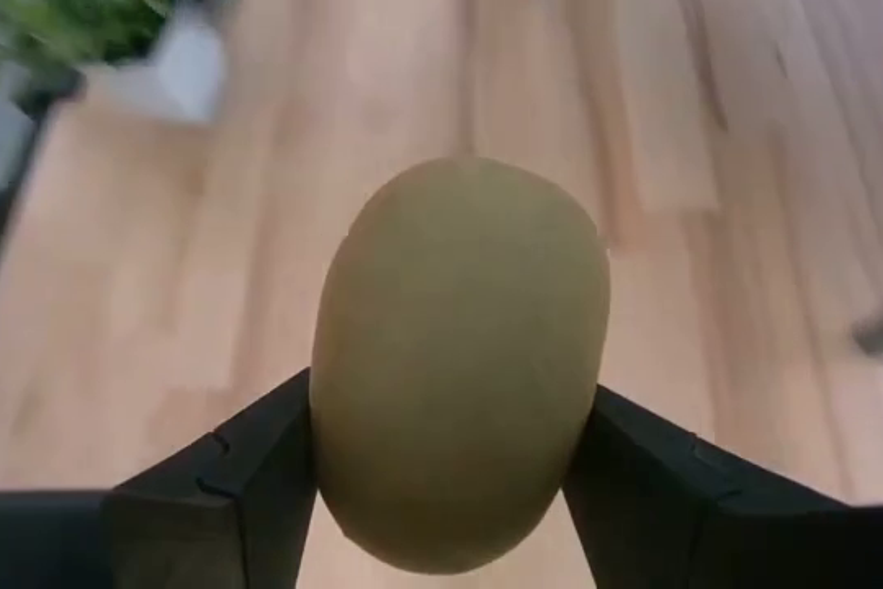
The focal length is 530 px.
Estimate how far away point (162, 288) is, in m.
0.337
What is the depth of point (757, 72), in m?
0.313
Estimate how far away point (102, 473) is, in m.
0.298
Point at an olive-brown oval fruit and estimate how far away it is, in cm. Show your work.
Pixel: (463, 316)
Endpoints: (315, 338), (593, 393)
Span in the image = sqrt((593 - 315)^2 + (393 - 338)^2) = 283 px
Real span ≈ 4.4 cm
Distance = focal length * real span / span in the image = 530 * 4.4 / 283 = 8.2 cm
